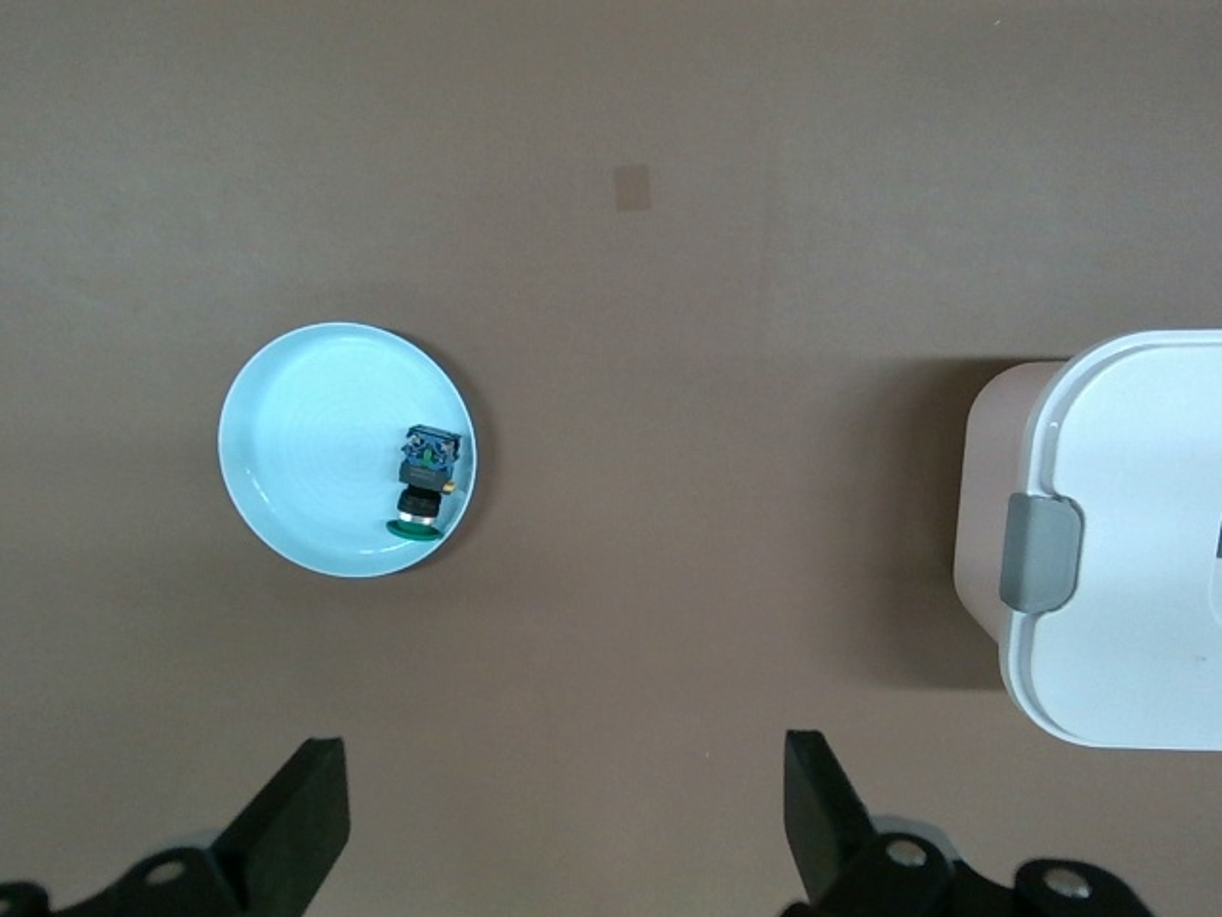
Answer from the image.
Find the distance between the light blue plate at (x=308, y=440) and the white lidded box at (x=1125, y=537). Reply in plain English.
Estimated: 0.523 meters.
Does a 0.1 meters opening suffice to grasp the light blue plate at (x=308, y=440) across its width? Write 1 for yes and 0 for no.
0
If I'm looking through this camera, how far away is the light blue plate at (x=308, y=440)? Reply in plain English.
0.543 meters from the camera.
